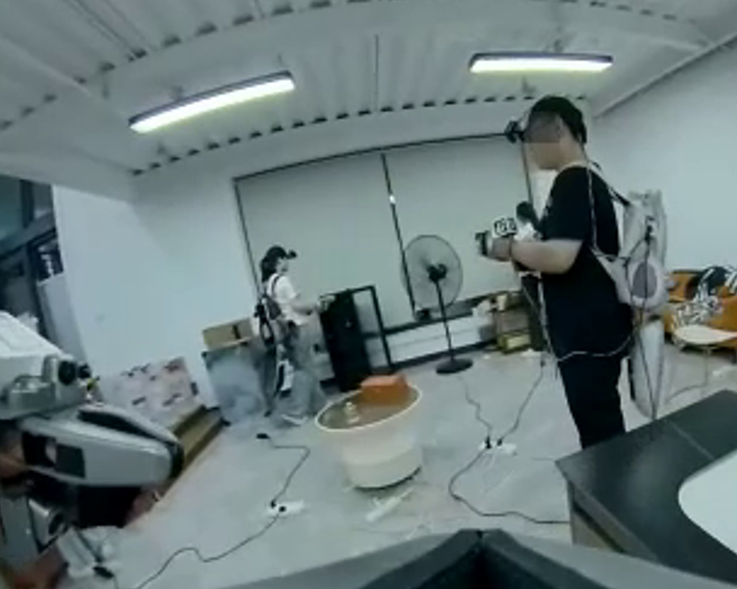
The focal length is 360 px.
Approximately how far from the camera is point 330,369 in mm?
4342

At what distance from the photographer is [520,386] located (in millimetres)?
2804

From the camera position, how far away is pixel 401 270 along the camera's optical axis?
4.496m

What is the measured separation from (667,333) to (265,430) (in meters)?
4.039

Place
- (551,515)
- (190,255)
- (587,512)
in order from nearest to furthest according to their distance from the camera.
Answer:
(587,512), (551,515), (190,255)

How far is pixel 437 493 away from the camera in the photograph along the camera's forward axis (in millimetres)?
1706

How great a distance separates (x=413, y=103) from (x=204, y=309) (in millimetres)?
3348

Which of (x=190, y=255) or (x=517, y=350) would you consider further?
(x=190, y=255)

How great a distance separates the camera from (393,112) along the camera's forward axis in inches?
164.33

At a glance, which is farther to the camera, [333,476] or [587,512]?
[333,476]

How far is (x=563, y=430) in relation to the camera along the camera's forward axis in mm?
1919

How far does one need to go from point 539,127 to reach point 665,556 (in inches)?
50.81

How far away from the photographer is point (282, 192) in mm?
4493

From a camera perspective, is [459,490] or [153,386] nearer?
[459,490]

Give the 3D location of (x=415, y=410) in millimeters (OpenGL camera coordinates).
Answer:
(239, -631, -1924)

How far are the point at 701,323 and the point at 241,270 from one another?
4776 mm

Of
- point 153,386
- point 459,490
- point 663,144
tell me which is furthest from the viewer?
point 153,386

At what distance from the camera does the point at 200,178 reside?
4.359m

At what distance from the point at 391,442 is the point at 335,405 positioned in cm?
47.8

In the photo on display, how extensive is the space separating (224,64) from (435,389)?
305.4 cm

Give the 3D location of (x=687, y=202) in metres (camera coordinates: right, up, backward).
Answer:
(3.054, 1.053, -2.726)

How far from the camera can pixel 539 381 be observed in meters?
2.783

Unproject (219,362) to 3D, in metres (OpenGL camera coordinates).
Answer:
(-1.579, -0.671, -3.871)
